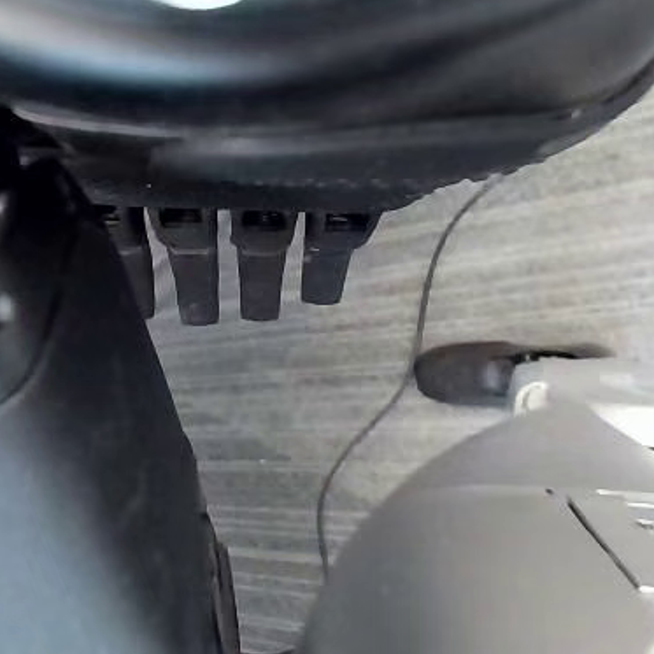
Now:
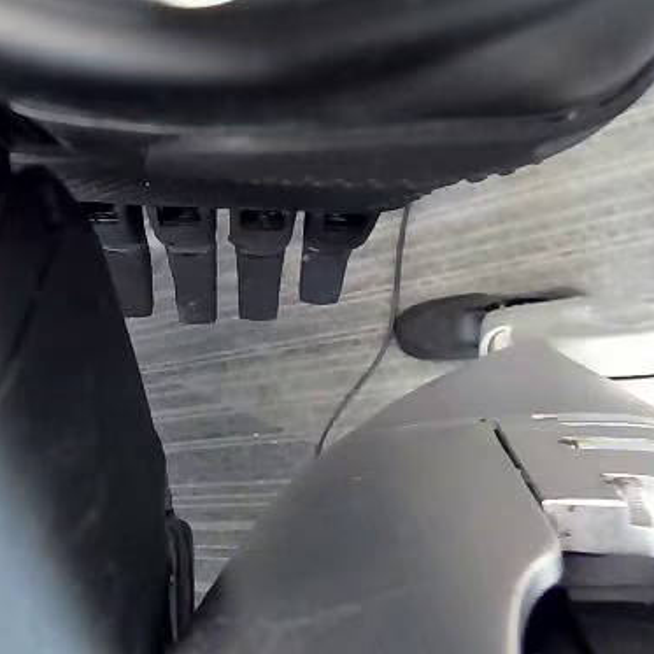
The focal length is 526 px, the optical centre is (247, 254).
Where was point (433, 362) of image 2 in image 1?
[452, 405]
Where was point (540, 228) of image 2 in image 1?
[570, 283]
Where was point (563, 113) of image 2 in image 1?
on the gripper
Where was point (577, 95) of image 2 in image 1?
on the gripper
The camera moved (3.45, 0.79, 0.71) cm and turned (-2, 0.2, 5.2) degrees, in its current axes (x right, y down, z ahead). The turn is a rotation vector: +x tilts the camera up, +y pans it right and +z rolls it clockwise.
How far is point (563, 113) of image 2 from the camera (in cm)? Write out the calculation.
Match in image 1: it moves with the camera, so can't triangulate
Estimated depth ≈ 6.5 cm
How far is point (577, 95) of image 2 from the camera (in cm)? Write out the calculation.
Match in image 1: it moves with the camera, so can't triangulate
Estimated depth ≈ 6.2 cm
